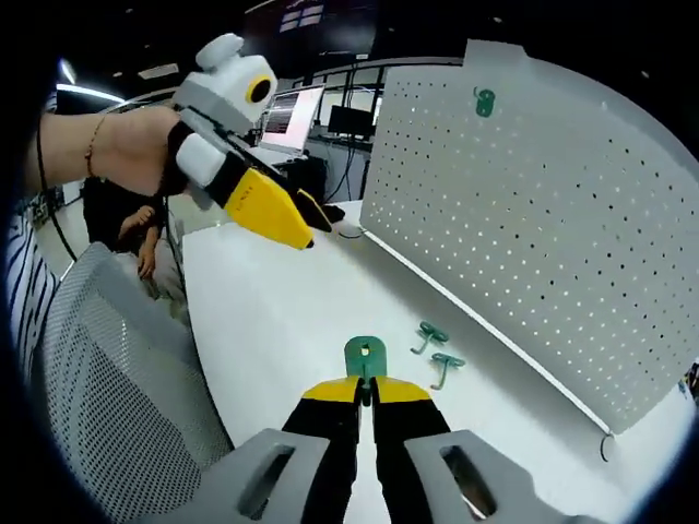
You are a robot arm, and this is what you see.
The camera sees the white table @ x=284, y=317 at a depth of 29.0cm.
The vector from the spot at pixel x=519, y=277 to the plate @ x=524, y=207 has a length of 9.7cm.
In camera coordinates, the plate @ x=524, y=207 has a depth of 24.1cm.
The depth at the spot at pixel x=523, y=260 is 26.0cm.
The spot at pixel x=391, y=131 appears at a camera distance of 37.9cm.
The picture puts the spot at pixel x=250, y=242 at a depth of 42.0cm.
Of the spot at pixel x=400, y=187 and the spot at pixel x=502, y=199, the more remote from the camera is the spot at pixel x=400, y=187.
